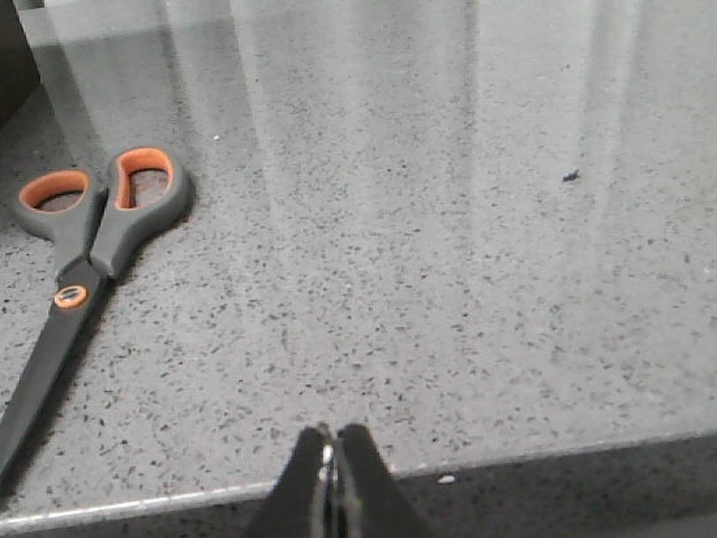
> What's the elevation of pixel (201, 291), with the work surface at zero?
0.0 centimetres.
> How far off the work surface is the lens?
13.5 centimetres.
